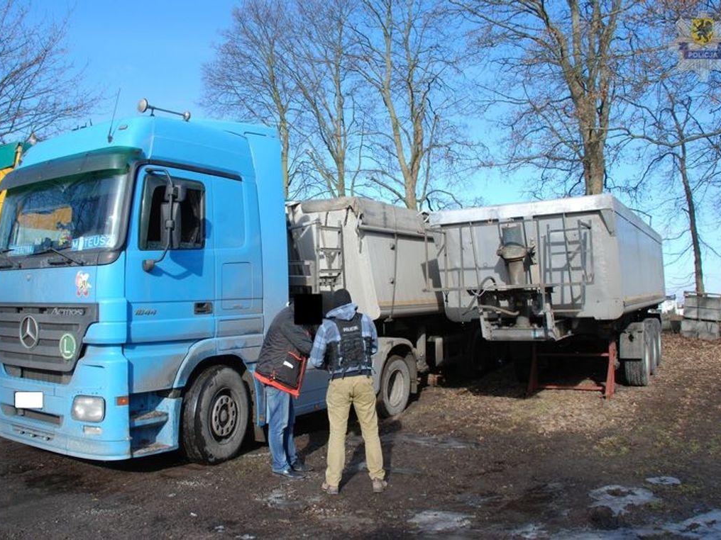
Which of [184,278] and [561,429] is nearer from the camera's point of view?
[184,278]

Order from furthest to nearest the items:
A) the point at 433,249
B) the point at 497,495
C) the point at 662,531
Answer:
the point at 433,249 → the point at 497,495 → the point at 662,531

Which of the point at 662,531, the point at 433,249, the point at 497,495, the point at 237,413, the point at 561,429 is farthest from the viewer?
the point at 433,249

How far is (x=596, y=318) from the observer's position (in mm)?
9030

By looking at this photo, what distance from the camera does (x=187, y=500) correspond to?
547 centimetres

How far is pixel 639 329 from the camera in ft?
35.8

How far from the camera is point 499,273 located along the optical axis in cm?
937

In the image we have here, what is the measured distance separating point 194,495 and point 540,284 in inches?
202

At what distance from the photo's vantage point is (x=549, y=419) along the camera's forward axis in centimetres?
879

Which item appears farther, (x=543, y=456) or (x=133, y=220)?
(x=543, y=456)

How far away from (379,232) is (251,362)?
305cm

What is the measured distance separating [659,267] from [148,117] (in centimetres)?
1276

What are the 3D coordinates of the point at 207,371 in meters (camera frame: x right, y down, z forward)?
(-1.48, 0.98, 6.38)

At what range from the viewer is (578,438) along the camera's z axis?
7759 millimetres

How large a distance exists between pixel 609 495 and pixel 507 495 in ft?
2.73

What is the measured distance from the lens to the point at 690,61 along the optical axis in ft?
39.3

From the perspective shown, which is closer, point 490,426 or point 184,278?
point 184,278

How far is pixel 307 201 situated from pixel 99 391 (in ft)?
13.2

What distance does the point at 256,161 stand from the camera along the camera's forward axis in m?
7.18

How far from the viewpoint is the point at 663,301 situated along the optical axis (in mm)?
15601

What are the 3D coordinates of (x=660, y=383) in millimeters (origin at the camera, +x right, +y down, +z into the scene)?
(5223, 1986, 11725)

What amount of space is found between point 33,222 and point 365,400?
364 cm

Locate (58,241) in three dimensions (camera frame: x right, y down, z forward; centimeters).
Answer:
(-277, -26, 602)
